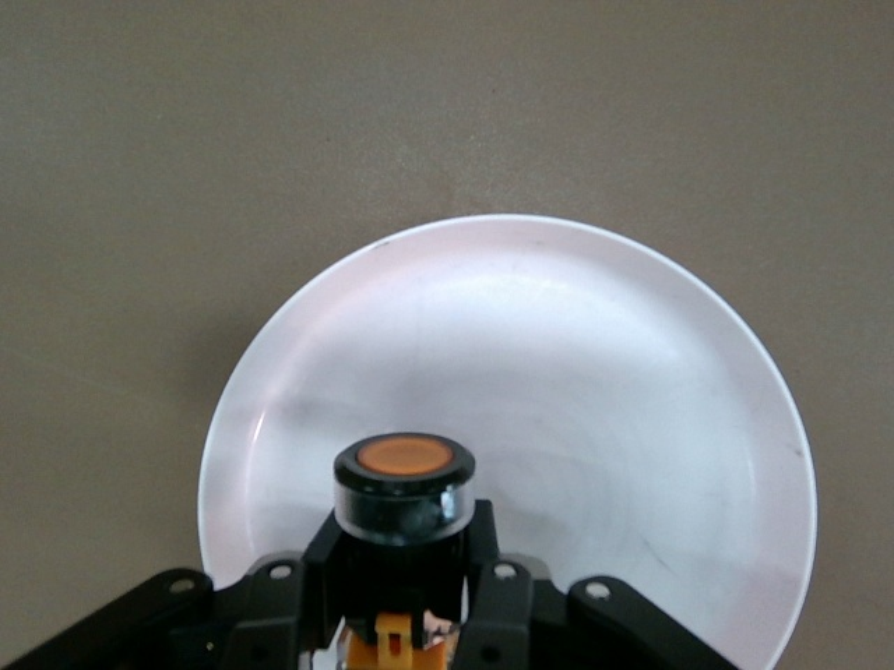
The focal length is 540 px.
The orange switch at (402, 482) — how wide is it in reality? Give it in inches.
It's about 1.3 inches across.
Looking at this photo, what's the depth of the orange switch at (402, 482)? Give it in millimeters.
Somewhere near 126 millimeters.
